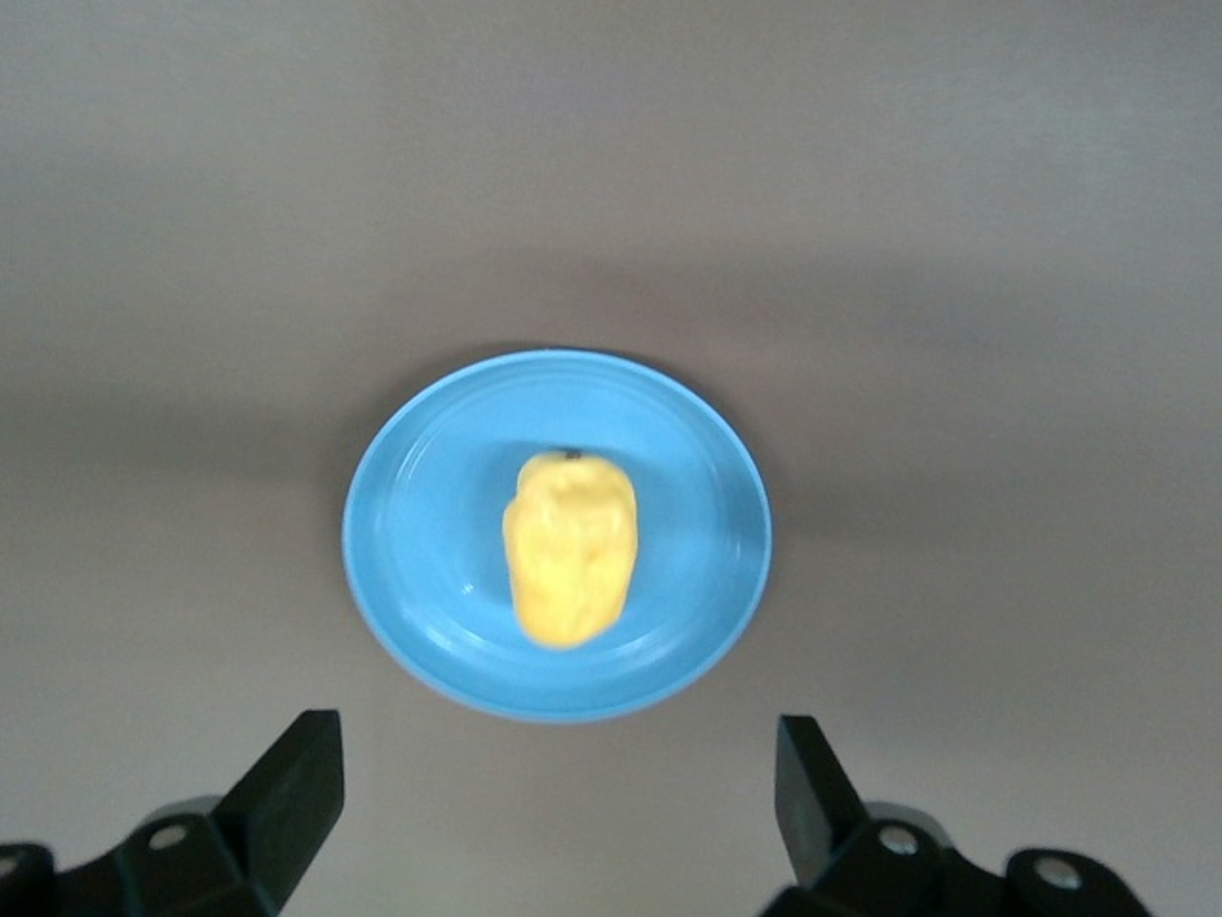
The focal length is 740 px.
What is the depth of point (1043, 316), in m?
0.33
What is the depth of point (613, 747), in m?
0.42
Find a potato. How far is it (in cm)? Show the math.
Pixel: (569, 549)
Endpoints: (570, 453), (570, 646)
Span in the image = 646 - 453 = 193 px
True span ≈ 8.4 cm
Depth = focal length × true span / span in the image = 740 × 8.4 / 193 = 32.2 cm
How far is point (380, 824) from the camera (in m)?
0.43
